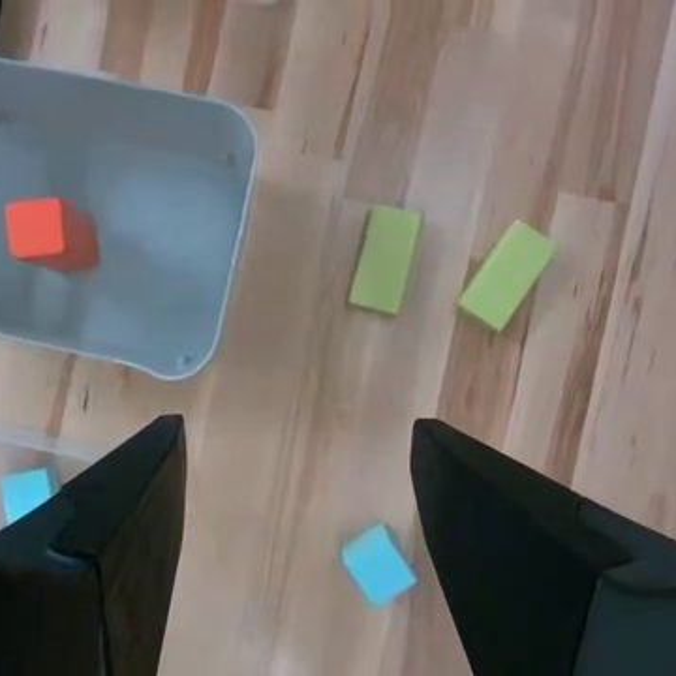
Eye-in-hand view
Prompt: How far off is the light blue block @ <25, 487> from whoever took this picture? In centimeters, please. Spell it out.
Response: Thirty-five centimetres.

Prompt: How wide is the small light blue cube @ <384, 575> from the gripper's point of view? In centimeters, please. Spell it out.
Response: Three centimetres.

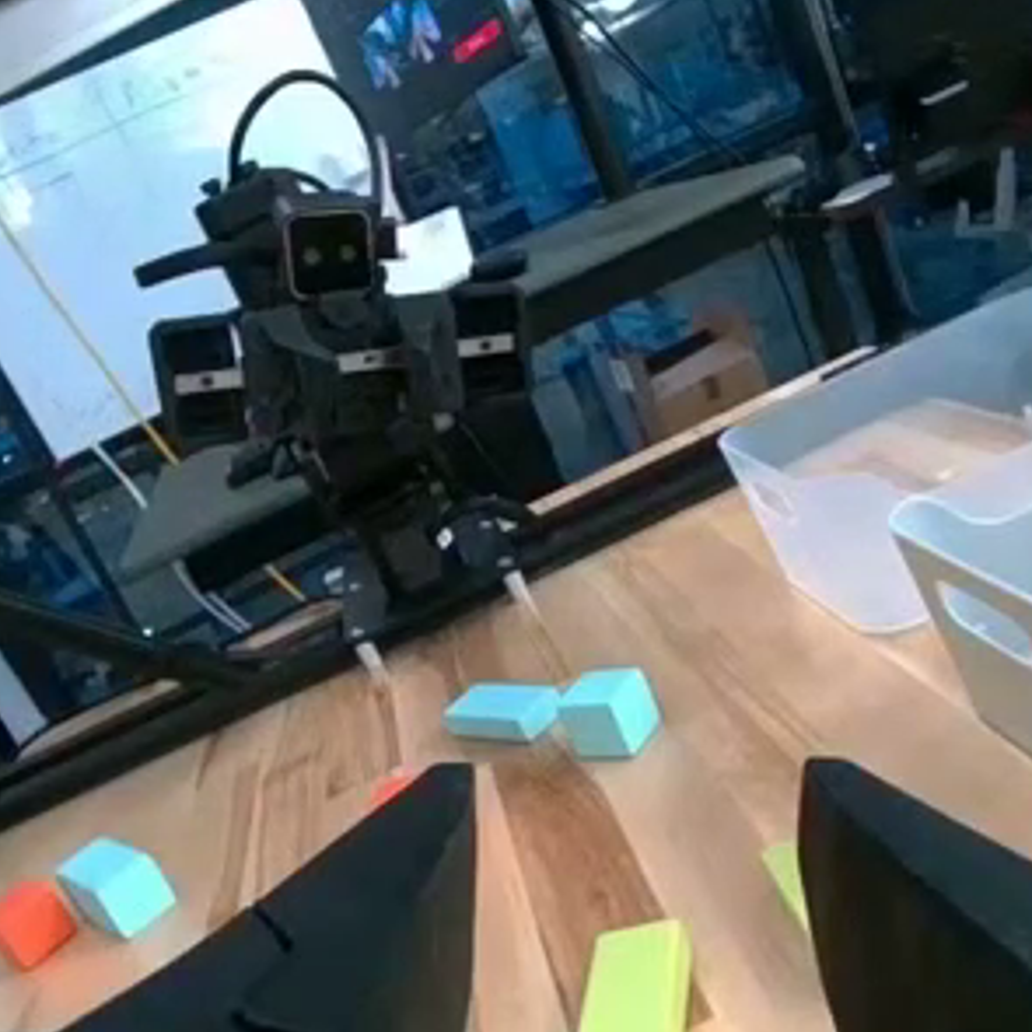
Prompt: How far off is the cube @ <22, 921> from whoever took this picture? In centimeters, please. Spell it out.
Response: Fifty-seven centimetres.

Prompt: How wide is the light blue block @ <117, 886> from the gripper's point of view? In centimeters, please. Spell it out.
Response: Four centimetres.

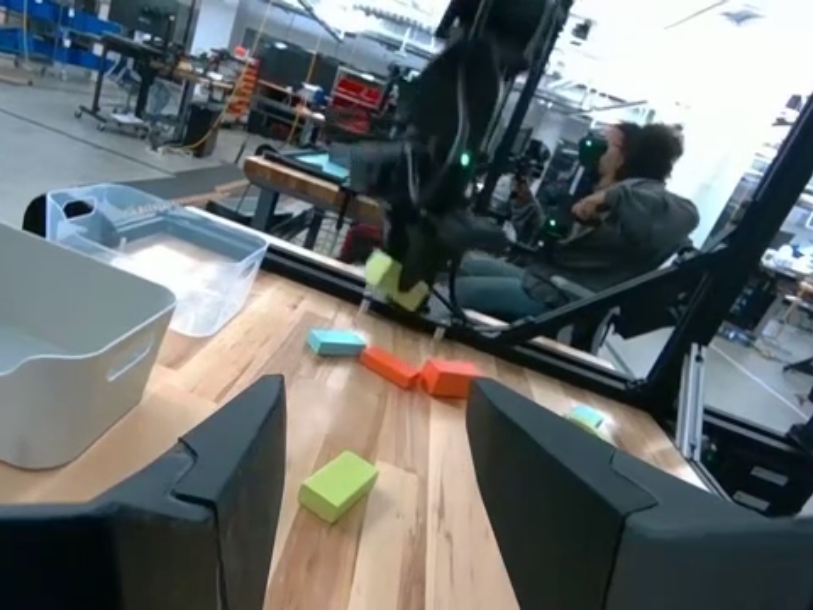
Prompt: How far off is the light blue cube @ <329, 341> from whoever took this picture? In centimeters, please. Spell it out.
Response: Fifty-seven centimetres.

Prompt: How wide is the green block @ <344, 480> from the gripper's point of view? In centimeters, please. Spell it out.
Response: Three centimetres.

